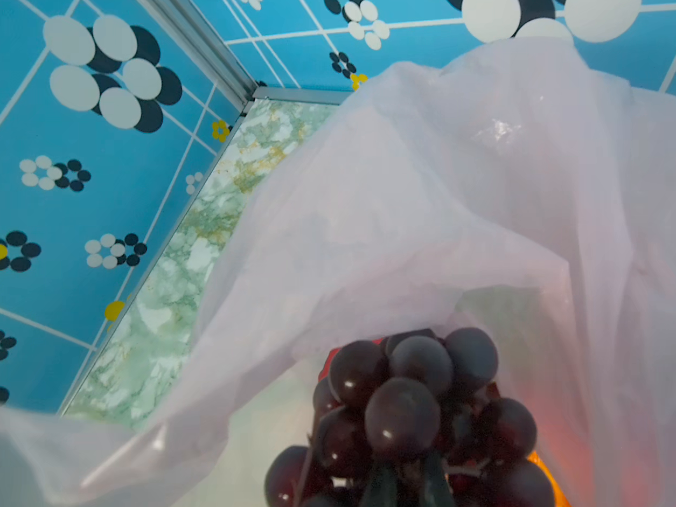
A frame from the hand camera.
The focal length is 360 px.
Q: whats closer to the camera the surface at (257,504) or the surface at (63,14)
A: surface at (257,504)
Q: Verify: the surface at (348,47) has smaller depth from the camera than the surface at (282,66).
A: yes
Q: How far apart are the surface at (282,66) and the surface at (295,37) in real space, point to point, in cm? Digits only.
A: 7
Q: Along the viewing direction, how far away is the surface at (341,42), in cm? Digits only.
A: 45
Q: In this picture, how far from the camera is the surface at (295,37), in cm? Digits only.
A: 49
Q: What is the depth value of the surface at (133,51), in cm? Digits only.
A: 53
